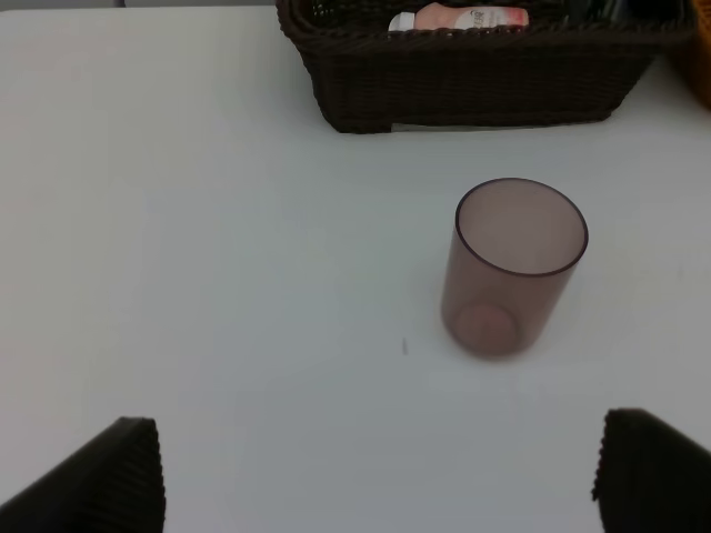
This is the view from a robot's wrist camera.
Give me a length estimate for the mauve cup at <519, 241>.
Roughly 103 millimeters at its longest.
